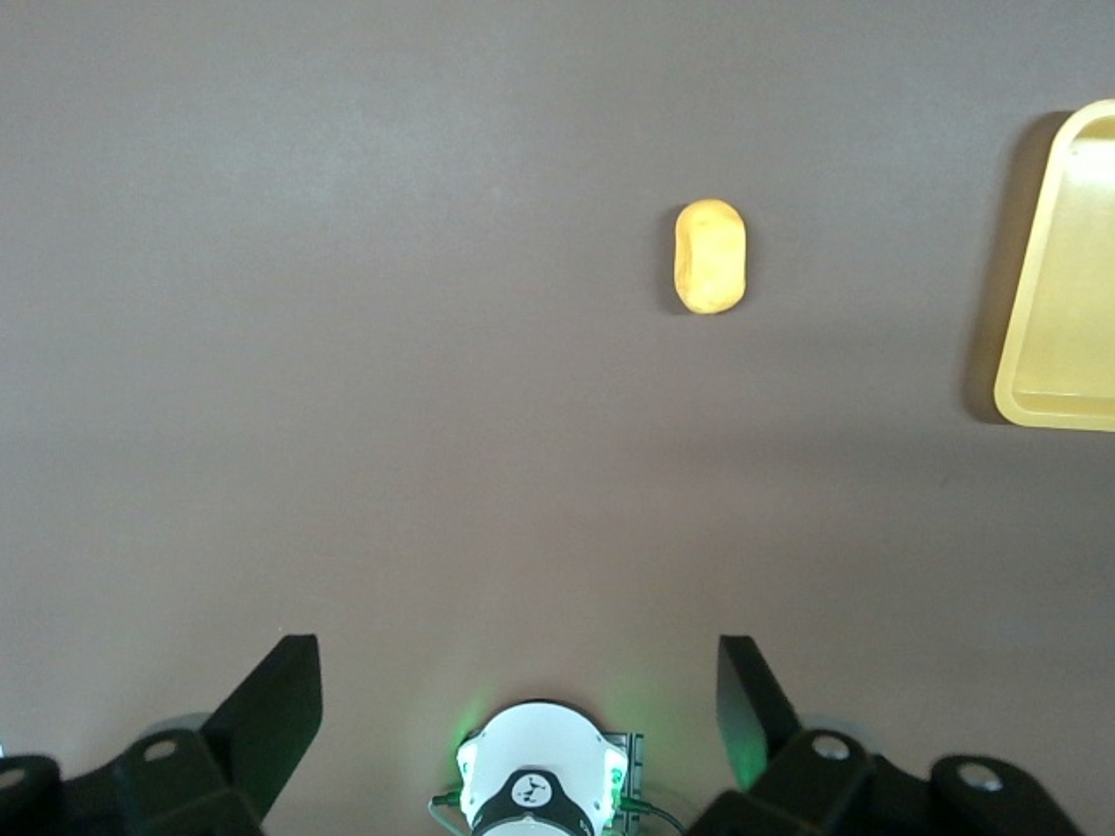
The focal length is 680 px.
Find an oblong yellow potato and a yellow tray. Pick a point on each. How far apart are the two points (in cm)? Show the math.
Oblong yellow potato: pixel (709, 256), depth ≈ 54.8 cm
Yellow tray: pixel (1054, 382), depth ≈ 59.6 cm
Offset in the image plane ≈ 33.4 cm
Depth offset = 59.6 − 54.8 = 4.8 cm
Total distance = √(offset in the image plane² + depth offset²) = √(33.4² + 4.8²) = 33.7 cm
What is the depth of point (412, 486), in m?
0.667
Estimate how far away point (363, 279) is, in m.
0.614
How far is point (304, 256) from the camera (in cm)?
61.2
